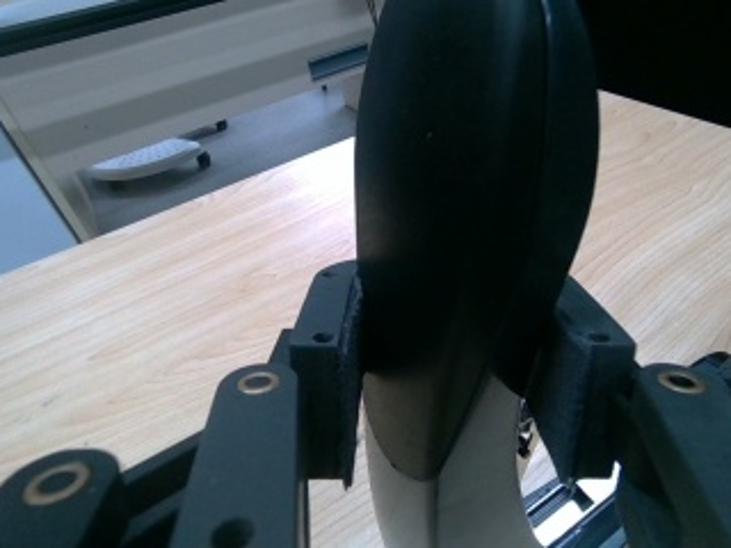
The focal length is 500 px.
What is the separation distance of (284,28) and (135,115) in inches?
19.36

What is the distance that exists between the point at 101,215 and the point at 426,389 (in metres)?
1.94

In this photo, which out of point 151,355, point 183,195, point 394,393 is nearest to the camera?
point 394,393

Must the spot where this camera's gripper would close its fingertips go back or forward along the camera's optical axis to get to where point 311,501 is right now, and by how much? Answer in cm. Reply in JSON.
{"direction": "forward", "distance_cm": 16.3}

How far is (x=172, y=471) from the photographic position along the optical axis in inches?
2.64

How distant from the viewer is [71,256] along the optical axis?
50.4cm

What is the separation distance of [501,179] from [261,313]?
349mm

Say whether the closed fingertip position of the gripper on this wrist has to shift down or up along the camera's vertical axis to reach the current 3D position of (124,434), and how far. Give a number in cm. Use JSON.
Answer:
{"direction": "down", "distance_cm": 9.8}

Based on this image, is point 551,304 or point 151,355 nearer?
point 551,304

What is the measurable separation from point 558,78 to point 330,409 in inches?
2.27

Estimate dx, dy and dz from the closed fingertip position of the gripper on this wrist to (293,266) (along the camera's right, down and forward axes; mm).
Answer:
(-77, -14, 326)

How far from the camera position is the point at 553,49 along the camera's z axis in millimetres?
62

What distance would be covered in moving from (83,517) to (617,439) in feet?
0.23

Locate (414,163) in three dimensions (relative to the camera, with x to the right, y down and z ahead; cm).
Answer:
(0.8, -1.7, 7.7)

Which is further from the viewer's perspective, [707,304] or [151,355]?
[151,355]

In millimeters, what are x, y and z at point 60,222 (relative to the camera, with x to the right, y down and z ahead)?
(-811, -137, 1349)

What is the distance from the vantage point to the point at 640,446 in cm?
6.6

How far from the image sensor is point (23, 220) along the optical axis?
1.30m

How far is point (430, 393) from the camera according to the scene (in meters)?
0.08

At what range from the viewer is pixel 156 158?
1833 millimetres

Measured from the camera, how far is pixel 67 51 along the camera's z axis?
1216 millimetres

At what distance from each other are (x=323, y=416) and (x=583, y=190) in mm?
52

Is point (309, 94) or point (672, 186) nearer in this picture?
point (672, 186)

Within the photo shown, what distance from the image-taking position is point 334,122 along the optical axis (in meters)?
2.10

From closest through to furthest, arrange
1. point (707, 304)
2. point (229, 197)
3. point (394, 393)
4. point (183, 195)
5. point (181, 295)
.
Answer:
1. point (394, 393)
2. point (707, 304)
3. point (181, 295)
4. point (229, 197)
5. point (183, 195)

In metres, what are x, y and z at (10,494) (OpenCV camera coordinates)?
(-0.037, 0.023, 0.054)

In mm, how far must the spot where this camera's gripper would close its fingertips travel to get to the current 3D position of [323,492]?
205
